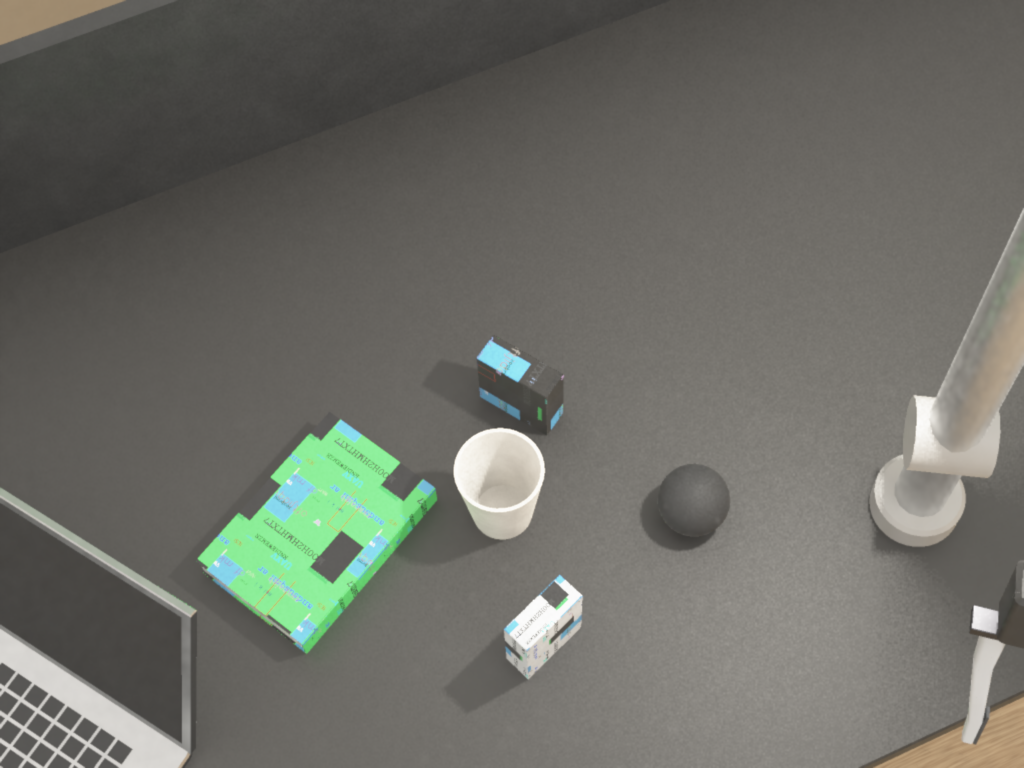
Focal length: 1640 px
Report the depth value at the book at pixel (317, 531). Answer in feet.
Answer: 4.9
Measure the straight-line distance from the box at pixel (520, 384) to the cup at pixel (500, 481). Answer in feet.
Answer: 0.3
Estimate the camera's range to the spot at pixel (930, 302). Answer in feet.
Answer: 5.3
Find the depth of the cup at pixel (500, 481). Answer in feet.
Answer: 5.1
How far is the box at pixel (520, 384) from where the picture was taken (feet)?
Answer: 4.9
